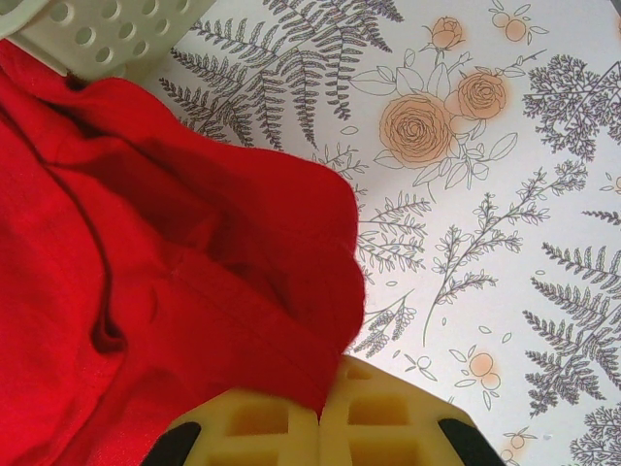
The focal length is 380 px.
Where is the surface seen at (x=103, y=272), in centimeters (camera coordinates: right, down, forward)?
(-8.4, 1.6, 15.1)

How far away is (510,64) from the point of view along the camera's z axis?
0.207 meters

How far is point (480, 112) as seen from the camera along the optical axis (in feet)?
0.674

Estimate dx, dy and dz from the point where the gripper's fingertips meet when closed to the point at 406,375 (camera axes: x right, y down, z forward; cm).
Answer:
(4.7, 3.8, 10.2)

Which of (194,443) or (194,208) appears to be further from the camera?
(194,208)

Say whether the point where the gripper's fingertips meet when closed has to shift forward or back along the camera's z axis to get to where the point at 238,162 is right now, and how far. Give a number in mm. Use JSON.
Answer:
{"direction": "forward", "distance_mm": 50}

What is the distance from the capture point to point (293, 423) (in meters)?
0.063

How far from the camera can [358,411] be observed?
0.233 feet

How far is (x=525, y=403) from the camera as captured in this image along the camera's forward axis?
196 millimetres

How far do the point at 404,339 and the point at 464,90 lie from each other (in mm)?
138

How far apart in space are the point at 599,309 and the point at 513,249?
5.6 centimetres

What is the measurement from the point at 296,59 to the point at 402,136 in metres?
0.071

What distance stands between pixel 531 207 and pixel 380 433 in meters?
0.184

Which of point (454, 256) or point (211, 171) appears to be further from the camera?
point (454, 256)

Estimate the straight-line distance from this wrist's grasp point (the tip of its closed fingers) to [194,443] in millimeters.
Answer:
40

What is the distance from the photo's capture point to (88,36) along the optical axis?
0.499ft

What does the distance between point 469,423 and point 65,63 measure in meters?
0.185

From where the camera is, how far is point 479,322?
0.649 ft

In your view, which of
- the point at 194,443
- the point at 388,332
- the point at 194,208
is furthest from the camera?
the point at 388,332

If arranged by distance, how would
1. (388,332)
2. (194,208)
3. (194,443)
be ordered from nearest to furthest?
(194,443) → (194,208) → (388,332)

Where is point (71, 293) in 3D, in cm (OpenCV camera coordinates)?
(-10.3, 2.6, 15.9)

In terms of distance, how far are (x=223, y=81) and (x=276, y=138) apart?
43mm

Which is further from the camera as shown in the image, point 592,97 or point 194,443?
point 592,97

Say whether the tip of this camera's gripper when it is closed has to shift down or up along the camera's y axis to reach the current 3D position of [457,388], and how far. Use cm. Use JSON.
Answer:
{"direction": "down", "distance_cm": 4.6}

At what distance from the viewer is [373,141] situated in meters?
0.203

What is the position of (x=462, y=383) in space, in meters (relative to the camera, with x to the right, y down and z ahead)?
(0.078, 0.079, 0.196)

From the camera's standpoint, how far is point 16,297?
0.527 feet
